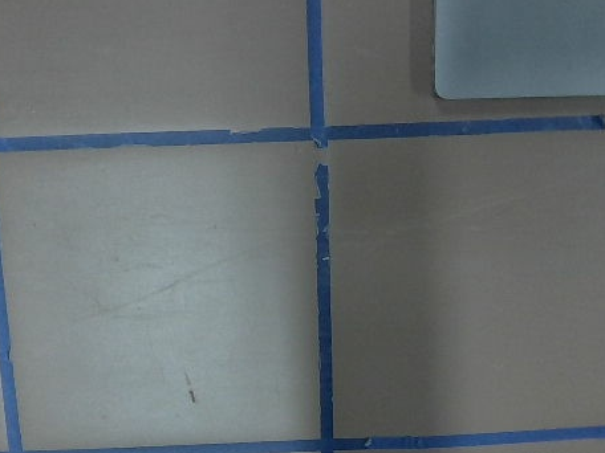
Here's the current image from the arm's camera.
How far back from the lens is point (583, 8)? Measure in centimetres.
Approximately 43.4 cm.

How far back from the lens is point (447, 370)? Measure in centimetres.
Approximately 47.1 cm.

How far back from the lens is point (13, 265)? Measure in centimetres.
Approximately 44.5 cm.

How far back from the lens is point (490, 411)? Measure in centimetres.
Approximately 47.7 cm.

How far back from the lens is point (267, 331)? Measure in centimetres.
Approximately 46.0 cm.

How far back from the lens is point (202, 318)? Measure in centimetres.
Approximately 45.7 cm.

